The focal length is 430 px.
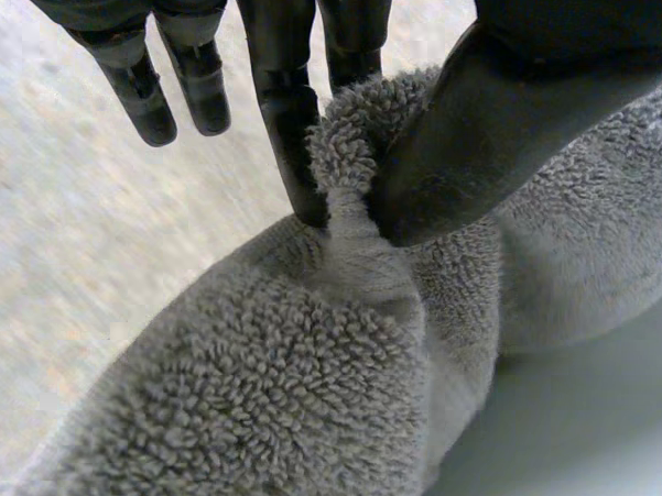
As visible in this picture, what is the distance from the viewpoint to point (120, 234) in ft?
1.823

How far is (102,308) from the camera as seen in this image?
536mm

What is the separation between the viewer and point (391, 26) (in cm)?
81.4

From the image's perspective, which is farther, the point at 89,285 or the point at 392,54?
the point at 392,54

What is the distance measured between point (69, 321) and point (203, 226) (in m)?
0.200

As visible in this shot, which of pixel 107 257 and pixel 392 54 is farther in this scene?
pixel 392 54

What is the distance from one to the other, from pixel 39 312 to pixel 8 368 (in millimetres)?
67

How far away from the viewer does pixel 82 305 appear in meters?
0.526

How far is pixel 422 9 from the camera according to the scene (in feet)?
2.810

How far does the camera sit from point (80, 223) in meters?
0.536

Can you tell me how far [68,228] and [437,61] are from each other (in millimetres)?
717

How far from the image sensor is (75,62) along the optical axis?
55.6 cm

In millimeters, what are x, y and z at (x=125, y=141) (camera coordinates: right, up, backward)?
(-270, 140, -572)

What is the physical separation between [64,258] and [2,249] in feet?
0.200

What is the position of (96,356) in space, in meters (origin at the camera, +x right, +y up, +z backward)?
(-0.285, -0.133, -0.525)

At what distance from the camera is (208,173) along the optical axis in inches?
24.36

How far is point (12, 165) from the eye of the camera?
1.679 ft

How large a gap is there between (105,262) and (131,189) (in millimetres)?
100

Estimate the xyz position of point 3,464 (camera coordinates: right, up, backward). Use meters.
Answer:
(-0.358, -0.238, -0.474)

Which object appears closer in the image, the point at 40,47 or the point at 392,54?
the point at 40,47

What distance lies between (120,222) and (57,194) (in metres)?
0.076
